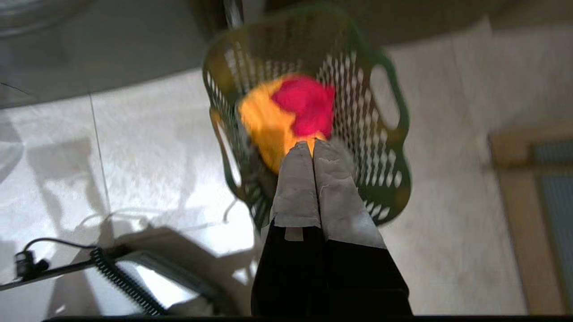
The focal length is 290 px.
<question>how far is the basket at pixel 380,148 from the pink-red garment at pixel 304,103 in real life
Report lengths in cm. Roughly is fine. Say it as you would aloud.</question>
<answer>Nineteen centimetres</answer>
<question>What's the camera depth reading for the basket at pixel 380,148? Report lengths in cm. Roughly is fine. Say it as you would aloud.</question>
<answer>Fifty-five centimetres</answer>
<question>Out of the surface at 217,84 and the pink-red garment at pixel 304,103, which is closer in?</question>
<answer>The surface at 217,84</answer>
<question>So how far away from us is the surface at 214,203 in this picture? Report lengths in cm. Roughly is fine. Say it as you would aloud.</question>
<answer>Seventy-three centimetres</answer>
<question>Could you estimate how far the surface at 207,241 is from the camera? Report lengths in cm. Roughly is fine. Say it as you would aloud.</question>
<answer>Seventy-three centimetres</answer>
<question>How far away from the viewer does the surface at 494,80 sit? Report lengths in cm. Roughly is fine. Say it as you would aloud.</question>
<answer>Eighty-two centimetres</answer>
<question>Checking: how far is the surface at 494,80 from the surface at 189,205? Report lengths in cm. Roughly is fine. Say it as you would aloud.</question>
<answer>Ninety-two centimetres</answer>
<question>If I'm looking through this camera, how far away is the surface at 448,89? Report lengths in cm. Roughly is fine. Say it as you would aloud.</question>
<answer>Eighty-two centimetres</answer>
